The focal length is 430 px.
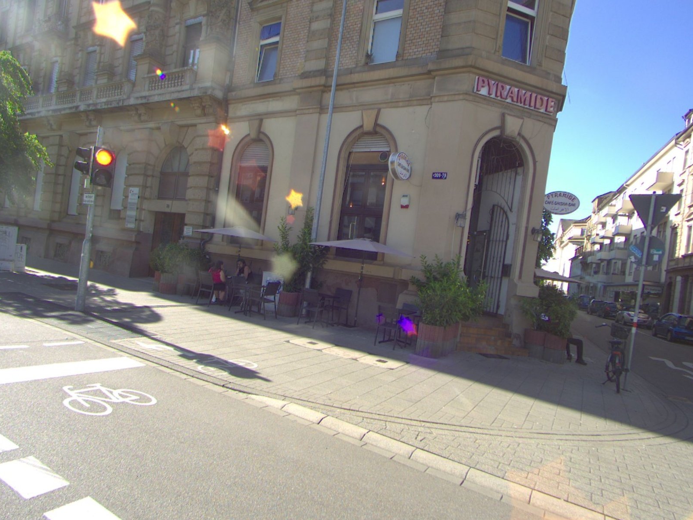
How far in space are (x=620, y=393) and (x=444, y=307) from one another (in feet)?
11.2

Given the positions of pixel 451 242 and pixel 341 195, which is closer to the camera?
pixel 451 242

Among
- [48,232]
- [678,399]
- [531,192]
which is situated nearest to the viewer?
[678,399]

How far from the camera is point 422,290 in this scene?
9.92 m

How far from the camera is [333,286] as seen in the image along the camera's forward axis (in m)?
11.6

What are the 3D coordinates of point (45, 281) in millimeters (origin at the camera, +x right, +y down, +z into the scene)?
(-8714, 611, 12100)

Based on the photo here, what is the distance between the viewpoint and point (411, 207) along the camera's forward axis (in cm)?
1060

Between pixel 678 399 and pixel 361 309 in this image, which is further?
pixel 361 309

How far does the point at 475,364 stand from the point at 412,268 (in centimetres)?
273

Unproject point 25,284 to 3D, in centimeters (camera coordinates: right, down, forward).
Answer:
(-858, 63, 1114)

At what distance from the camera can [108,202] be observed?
1759 cm

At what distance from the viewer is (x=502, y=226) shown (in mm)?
11308

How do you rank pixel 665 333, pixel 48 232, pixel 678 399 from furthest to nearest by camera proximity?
1. pixel 665 333
2. pixel 48 232
3. pixel 678 399

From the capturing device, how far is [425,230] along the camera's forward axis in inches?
404

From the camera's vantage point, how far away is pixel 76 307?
27.6 ft

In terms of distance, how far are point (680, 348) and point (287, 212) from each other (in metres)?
18.5

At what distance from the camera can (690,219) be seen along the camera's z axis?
104ft

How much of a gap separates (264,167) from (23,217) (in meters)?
15.5

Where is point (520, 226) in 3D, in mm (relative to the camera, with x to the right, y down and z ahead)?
(4286, -792, 10682)

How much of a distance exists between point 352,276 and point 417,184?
2.79m

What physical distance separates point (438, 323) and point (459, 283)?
145 cm

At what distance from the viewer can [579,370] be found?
9.56 meters
